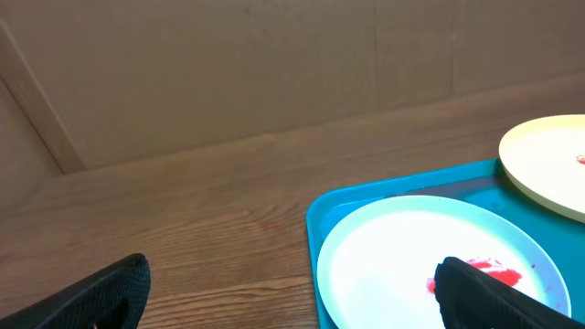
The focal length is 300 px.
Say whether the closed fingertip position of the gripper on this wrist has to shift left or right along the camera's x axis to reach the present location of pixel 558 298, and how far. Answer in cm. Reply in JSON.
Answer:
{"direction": "right", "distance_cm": 18.9}

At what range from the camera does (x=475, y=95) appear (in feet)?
1.87

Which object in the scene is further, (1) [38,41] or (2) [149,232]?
(1) [38,41]

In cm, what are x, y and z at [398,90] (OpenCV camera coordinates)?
(20.7, -14.8, 59.0)

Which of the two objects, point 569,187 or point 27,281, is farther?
point 27,281

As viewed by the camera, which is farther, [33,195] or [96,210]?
[33,195]

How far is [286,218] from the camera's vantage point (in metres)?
0.37

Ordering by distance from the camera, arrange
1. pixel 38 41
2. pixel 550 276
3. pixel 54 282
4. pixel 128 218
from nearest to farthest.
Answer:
pixel 550 276, pixel 54 282, pixel 128 218, pixel 38 41

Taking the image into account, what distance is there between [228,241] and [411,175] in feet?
0.79

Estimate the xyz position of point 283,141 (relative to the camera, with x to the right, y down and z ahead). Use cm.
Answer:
(-1.9, -4.6, 56.9)

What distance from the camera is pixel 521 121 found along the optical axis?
458 mm

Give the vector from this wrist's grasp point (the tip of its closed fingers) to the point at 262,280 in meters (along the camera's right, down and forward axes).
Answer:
(-0.031, 0.083, 0.204)

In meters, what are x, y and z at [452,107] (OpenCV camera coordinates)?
(0.294, -0.107, 0.546)

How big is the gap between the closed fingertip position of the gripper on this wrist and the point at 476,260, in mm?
237

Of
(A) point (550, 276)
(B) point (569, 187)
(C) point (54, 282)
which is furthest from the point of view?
(C) point (54, 282)

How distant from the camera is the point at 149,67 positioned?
55.5 cm

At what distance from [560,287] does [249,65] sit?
0.52 metres

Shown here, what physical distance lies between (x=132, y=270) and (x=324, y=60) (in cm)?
53.6

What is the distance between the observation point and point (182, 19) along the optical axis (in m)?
0.52

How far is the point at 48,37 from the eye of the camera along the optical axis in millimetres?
528

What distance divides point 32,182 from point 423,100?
81.0 centimetres

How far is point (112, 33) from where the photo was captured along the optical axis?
1.727ft

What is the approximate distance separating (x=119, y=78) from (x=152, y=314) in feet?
1.51

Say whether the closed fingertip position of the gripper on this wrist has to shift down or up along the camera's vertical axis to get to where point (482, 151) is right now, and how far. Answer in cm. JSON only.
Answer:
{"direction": "up", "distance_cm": 5.3}

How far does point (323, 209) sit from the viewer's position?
14.29 inches

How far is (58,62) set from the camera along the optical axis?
549 mm

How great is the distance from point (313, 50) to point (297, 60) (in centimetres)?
3.5
